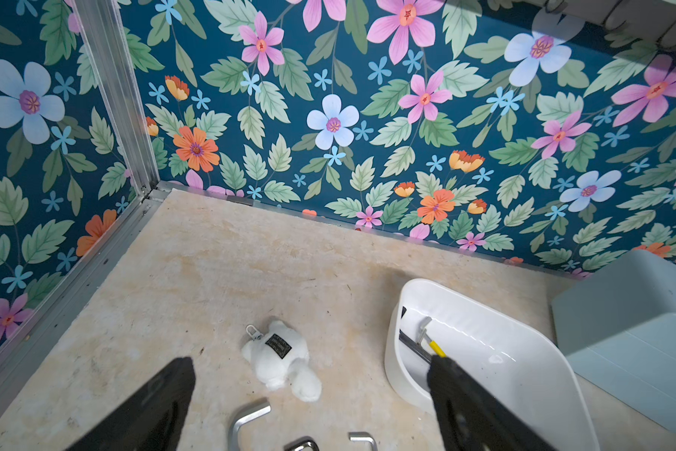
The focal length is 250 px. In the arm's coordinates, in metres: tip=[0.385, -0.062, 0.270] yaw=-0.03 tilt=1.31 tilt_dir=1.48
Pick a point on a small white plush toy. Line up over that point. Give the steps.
Small white plush toy: at (276, 353)
Where the gripper would land: below the picture
Error right in the picture: about -0.003 m
Error up in the picture: about 0.092 m
Picture right, in the arm's axes = (cos(yaw), sin(yaw)) = (cos(-0.03), sin(-0.03)) = (1.000, -0.030)
Picture up, in the arm's axes = (-sin(yaw), cos(yaw)) = (0.030, 1.000)
Move = error right * picture right + error up * picture up = -0.003 * (1.000, -0.030) + 0.092 * (0.030, 1.000) = (0.000, 0.092) m
Target = tip + move = (0.385, -0.062) + (0.000, 0.092) = (0.385, 0.030) m
Distance to move = sqrt(0.000^2 + 0.092^2) = 0.092 m
Lined up before the move (within 0.02 m)? 0.092 >= 0.02, so no
